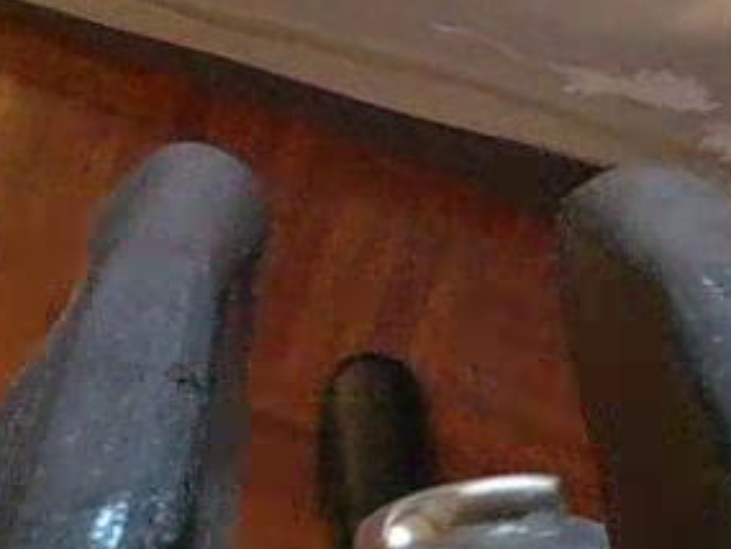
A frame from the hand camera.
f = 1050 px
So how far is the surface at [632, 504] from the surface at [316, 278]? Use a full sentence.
The distance of the surface at [632, 504] from the surface at [316, 278] is about 0.598 meters.
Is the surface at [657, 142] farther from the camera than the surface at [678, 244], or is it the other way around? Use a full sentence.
Looking at the surface at [657, 142] and the surface at [678, 244], the one further back is the surface at [657, 142].
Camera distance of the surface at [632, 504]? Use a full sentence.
From the lens, the surface at [632, 504] is about 0.087 meters away.
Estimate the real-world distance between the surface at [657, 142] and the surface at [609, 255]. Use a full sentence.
The real-world distance between the surface at [657, 142] and the surface at [609, 255] is approximately 0.325 meters.
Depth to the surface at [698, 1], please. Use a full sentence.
Seen from the camera, the surface at [698, 1] lies at a depth of 0.290 meters.
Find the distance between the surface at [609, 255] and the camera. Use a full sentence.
Along the camera's viewing axis, the surface at [609, 255] is 0.090 meters out.
